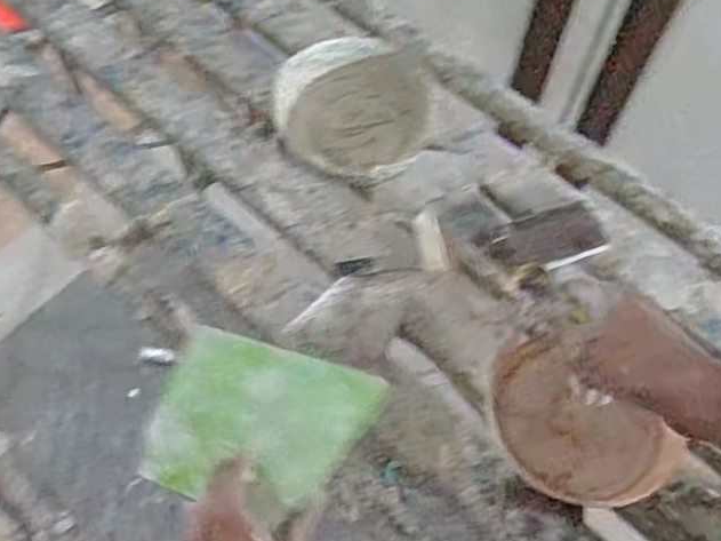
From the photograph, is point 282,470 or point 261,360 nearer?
point 282,470

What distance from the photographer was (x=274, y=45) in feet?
2.817

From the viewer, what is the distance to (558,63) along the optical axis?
157.5 cm

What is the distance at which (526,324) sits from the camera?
0.496 meters

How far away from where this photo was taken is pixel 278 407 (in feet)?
1.745

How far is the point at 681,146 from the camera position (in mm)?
1455

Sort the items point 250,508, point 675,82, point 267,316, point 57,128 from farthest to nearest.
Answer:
1. point 675,82
2. point 57,128
3. point 267,316
4. point 250,508

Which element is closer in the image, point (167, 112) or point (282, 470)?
point (282, 470)

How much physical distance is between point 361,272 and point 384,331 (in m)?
0.071

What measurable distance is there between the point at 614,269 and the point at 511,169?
15.5cm

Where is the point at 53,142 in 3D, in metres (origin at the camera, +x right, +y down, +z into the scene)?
(-0.347, -0.144, 0.799)

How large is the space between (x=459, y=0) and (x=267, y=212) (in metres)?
1.107

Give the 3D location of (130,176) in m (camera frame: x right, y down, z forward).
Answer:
(-0.248, -0.101, 0.766)

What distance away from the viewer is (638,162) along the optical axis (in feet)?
5.183

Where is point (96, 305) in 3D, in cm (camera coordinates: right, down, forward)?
(-29.0, 3.9, 77.8)

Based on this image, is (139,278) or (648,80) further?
(648,80)

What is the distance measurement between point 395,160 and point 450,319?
0.602 feet

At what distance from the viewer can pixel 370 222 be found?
75.5cm

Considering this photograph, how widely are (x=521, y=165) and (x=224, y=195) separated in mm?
329

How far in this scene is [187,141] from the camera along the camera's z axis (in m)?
0.793

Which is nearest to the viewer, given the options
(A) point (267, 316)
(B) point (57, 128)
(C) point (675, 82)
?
(A) point (267, 316)

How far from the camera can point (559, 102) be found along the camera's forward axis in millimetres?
1645

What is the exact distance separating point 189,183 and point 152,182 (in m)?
0.042
